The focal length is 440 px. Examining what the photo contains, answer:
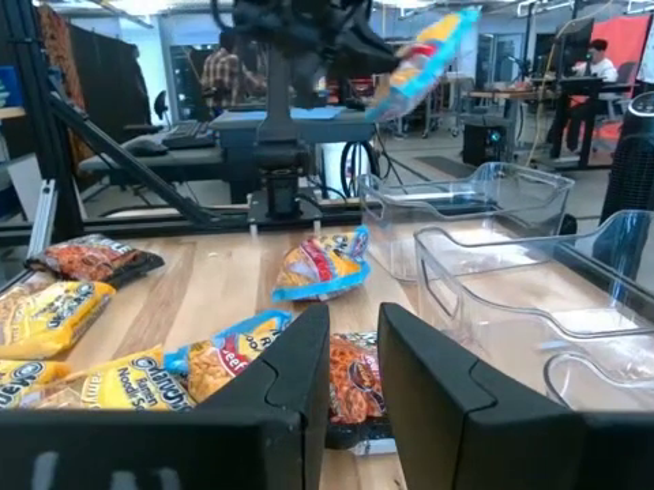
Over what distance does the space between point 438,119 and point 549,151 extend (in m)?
1.28

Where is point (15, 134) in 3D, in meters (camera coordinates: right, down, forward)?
(-2.167, -0.773, 2.986)

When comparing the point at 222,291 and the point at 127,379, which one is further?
the point at 222,291

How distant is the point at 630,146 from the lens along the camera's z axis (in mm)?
1423

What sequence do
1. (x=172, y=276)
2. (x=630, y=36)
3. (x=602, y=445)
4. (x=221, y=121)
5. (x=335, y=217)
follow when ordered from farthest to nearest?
(x=630, y=36) → (x=221, y=121) → (x=335, y=217) → (x=172, y=276) → (x=602, y=445)

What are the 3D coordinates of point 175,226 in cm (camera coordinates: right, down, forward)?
(-27.3, -3.3, 78.5)

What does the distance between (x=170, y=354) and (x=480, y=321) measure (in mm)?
247

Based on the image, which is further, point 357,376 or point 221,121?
point 221,121

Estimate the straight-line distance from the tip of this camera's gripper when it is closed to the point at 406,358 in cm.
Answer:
3.0

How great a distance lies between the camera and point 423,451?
0.243ft

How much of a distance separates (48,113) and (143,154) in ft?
1.99

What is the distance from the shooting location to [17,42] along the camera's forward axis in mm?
666

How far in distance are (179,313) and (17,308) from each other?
0.17m

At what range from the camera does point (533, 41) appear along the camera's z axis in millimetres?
4751

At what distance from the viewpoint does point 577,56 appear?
4.63 meters

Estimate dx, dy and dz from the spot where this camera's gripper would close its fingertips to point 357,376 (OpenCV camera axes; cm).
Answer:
(1.4, 7.3, 20.1)

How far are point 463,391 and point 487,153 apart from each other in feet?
16.65

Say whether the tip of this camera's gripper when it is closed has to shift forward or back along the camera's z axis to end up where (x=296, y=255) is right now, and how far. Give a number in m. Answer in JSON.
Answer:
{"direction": "forward", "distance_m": 0.431}

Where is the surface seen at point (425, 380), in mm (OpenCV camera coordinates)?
(16, 22, 71)

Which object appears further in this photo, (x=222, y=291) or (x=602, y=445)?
(x=222, y=291)

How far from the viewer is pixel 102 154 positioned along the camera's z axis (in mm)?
794

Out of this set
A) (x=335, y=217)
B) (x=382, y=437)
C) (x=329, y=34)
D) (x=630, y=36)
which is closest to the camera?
(x=382, y=437)

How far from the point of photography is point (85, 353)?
436mm

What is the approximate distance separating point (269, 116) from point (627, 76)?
17.193ft

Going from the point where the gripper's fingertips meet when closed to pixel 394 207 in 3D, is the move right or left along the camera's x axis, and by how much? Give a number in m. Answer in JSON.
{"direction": "right", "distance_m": 0.082}

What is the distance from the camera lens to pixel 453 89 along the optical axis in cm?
512.5

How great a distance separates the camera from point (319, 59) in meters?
0.50
